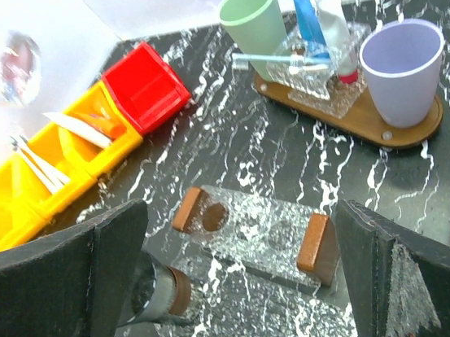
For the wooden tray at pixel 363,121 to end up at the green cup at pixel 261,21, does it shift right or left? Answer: left
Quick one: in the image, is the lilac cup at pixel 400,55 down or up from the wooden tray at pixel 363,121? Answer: up
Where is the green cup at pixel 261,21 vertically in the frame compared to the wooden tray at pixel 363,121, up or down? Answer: up
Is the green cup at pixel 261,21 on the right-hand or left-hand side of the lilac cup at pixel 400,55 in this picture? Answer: left
